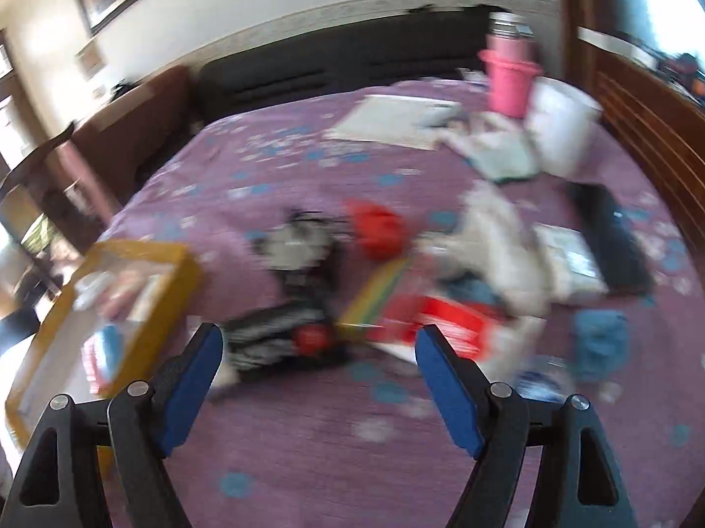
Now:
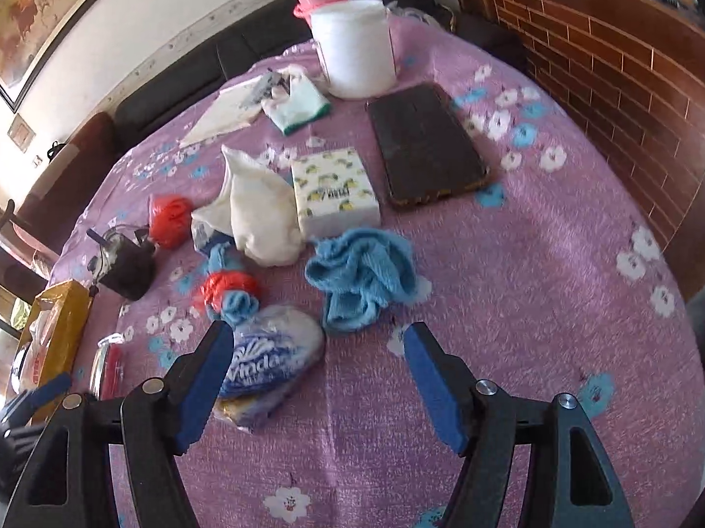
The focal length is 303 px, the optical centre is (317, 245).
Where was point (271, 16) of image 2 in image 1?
[385, 30]
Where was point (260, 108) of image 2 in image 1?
[439, 136]
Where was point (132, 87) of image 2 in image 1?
[224, 51]
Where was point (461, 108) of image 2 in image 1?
[626, 219]
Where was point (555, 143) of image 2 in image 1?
[686, 277]
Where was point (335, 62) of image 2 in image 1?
[554, 139]
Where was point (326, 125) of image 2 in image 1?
[533, 190]
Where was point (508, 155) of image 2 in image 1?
[658, 272]
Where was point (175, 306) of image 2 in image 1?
hidden
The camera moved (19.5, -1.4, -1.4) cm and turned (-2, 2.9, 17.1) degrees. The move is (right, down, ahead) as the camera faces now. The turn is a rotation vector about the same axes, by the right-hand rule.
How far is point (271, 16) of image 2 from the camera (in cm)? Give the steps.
Match in image 1: (385, 30)
Lens distortion: too large to triangulate
Estimated depth: about 114.5 cm
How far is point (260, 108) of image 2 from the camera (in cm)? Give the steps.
Match in image 1: (439, 136)
Lens distortion: too large to triangulate
Estimated depth: about 42.7 cm
